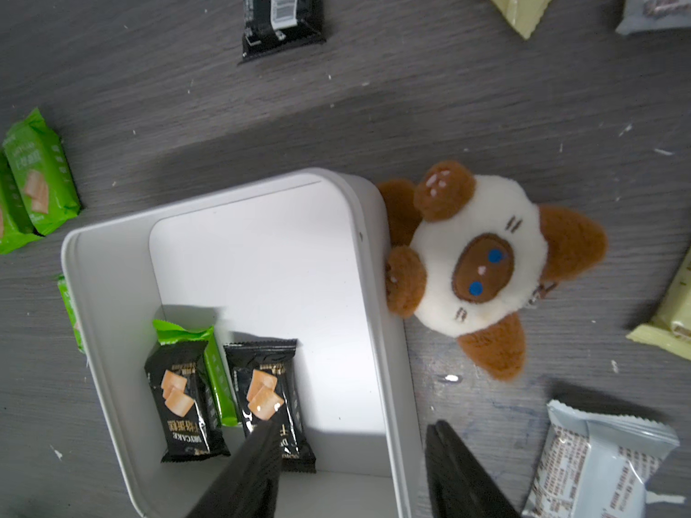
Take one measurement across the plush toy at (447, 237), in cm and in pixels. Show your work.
Real size ≈ 9.1 cm
Endpoints: (381, 194), (540, 297)
Size in pixels = √((540 − 381)² + (297 − 194)²) = 189 px
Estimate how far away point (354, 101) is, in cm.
17.4
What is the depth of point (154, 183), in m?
0.230
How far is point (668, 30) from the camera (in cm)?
12.9
